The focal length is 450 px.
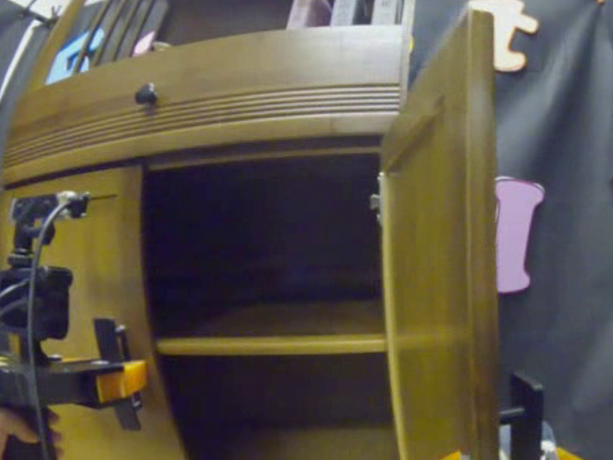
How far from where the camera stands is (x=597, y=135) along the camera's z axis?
3.177 feet

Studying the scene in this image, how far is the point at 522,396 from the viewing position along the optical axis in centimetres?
20.1

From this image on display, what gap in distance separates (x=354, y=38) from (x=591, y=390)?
40.07 inches

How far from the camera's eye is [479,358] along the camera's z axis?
152 millimetres

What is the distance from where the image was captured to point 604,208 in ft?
2.989

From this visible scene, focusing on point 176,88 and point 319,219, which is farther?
point 319,219

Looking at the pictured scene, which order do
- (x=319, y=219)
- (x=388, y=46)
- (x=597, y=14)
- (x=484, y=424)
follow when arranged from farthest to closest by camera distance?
1. (x=597, y=14)
2. (x=319, y=219)
3. (x=388, y=46)
4. (x=484, y=424)

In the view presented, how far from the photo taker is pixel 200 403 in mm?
940

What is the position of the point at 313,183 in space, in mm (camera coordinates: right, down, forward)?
(11, -99, 851)

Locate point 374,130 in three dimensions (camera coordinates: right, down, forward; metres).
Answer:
(0.068, -0.122, 0.466)

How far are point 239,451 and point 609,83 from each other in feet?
4.745

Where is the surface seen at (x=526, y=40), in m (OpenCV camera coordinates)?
(0.608, -0.711, 1.143)

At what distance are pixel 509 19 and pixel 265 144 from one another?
3.731 ft

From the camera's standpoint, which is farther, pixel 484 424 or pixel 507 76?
pixel 507 76

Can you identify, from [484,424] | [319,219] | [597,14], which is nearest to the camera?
[484,424]

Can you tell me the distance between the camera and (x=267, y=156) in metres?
0.494

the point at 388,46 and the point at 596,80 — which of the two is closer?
the point at 388,46

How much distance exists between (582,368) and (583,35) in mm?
1179

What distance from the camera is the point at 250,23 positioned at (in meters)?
0.919

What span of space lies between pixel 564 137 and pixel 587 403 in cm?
81.9

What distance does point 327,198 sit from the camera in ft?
2.785

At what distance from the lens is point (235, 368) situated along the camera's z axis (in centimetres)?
93.1

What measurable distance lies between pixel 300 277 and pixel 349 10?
0.606 meters
